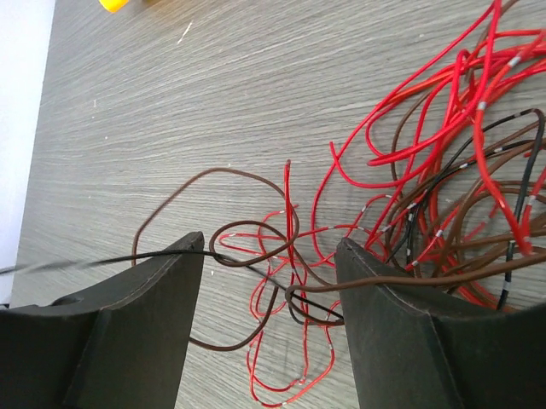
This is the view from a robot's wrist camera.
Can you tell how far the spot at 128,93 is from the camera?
Somewhere near 0.354m.
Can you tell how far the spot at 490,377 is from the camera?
Somewhere near 0.049m.
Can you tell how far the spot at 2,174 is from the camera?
Somewhere near 0.584m.
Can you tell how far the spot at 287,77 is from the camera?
Somewhere near 0.213m.
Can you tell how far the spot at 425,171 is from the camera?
Somewhere near 0.149m.
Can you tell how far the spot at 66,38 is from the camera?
Somewhere near 0.510m.
